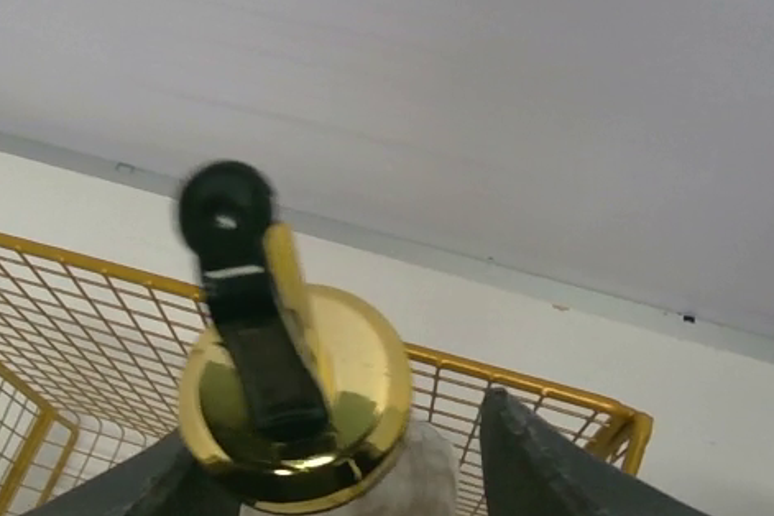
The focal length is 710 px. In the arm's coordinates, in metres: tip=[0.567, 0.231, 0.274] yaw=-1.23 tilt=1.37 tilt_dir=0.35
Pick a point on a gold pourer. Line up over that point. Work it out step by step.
Gold pourer: pixel (294, 396)
Spot straight below the gripper: (364, 406)
Gap right in the image ≈ -0.006 m
Gap up in the image ≈ -0.020 m
Image right, in the arm's axes = (cos(yaw), sin(yaw)) = (cos(-1.23), sin(-1.23)) = (0.334, -0.942)
Image up, in the arm's axes = (-sin(yaw), cos(yaw)) = (0.942, 0.334)
Move = gap right * image right + gap up * image up = -0.006 * (0.334, -0.942) + (-0.020) * (0.942, 0.334) = (-0.021, -0.001) m
Goal = tip + move = (0.567, 0.231) + (-0.021, -0.001) = (0.546, 0.230) m
Distance to move = sqrt((-0.021)^2 + (-0.001)^2) = 0.021 m
Lined up already (within 0.02 m)? 0.021 >= 0.02, so no
